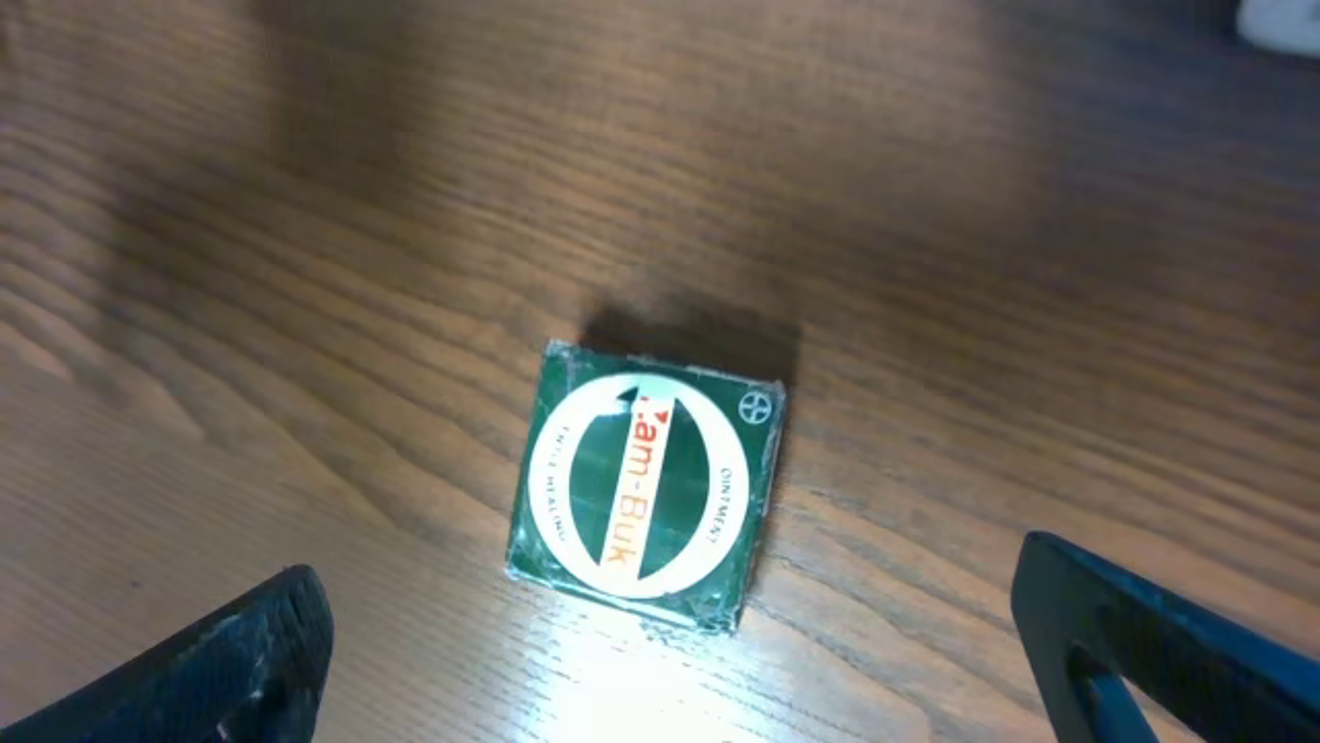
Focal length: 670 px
Prompt: What's the grasp width for the green packet? Report lengths in millimeters. Tell me briefly.
Response: The green packet: about 62 mm.

Prompt: From where this photo was taken, how far away is the green packet? Report lengths in millimeters. Tell me briefly.
Response: Roughly 168 mm from the viewpoint.

